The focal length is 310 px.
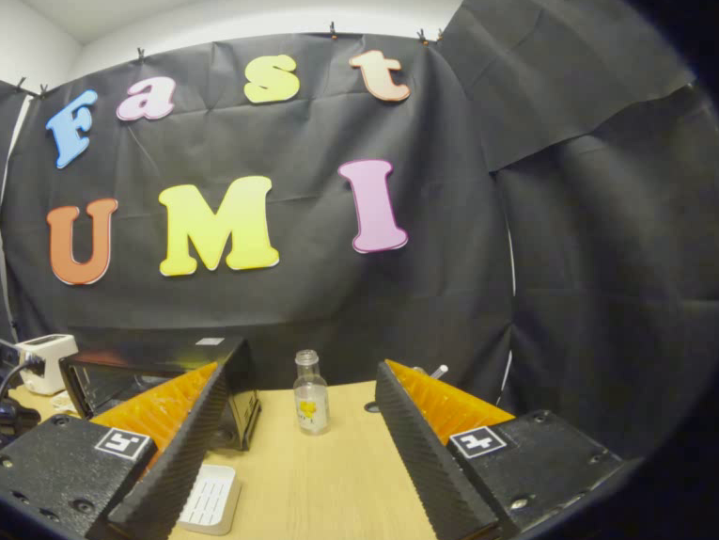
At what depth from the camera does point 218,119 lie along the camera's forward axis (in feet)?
2.599

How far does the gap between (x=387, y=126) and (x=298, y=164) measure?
0.339 m

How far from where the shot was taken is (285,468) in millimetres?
384

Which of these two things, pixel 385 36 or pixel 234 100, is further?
pixel 385 36

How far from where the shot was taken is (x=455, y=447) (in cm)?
7.6

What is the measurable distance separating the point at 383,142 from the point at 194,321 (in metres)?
0.856

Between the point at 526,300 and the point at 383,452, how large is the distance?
2.140 feet

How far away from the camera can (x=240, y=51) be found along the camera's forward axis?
0.808 meters

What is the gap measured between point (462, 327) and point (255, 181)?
82.7 cm

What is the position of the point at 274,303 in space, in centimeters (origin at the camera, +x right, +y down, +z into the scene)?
(-23.5, 10.9, 82.4)

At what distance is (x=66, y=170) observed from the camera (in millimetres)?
645

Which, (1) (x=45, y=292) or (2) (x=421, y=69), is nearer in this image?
(1) (x=45, y=292)

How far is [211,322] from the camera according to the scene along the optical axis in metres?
0.780

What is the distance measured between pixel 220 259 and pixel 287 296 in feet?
0.749

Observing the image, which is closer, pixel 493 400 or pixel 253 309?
pixel 253 309

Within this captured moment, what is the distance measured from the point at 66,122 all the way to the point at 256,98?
835 mm

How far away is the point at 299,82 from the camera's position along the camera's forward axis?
33.48 inches

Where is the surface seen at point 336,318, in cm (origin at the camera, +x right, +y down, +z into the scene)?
(-6.4, 15.8, 85.8)

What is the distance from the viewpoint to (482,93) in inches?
32.49

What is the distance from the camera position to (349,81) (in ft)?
2.900

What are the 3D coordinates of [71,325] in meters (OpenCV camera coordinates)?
(-0.943, 0.244, 0.654)
